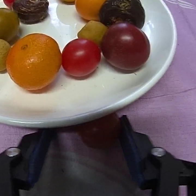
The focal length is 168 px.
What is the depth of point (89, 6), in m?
0.159
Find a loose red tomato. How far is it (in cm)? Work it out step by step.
Position in the image: (101, 131)
Edge pixels: (81, 140), (120, 127)
Apparent span = √((120 − 81)² + (140 − 127)²) = 41 px
Actual span ≈ 2.8 cm
Depth = focal length × actual span / apparent span = 168 × 2.8 / 41 = 11.5 cm
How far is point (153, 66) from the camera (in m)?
0.124
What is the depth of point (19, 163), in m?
0.073
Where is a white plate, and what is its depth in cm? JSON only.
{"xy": [60, 107], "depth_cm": 12.3}
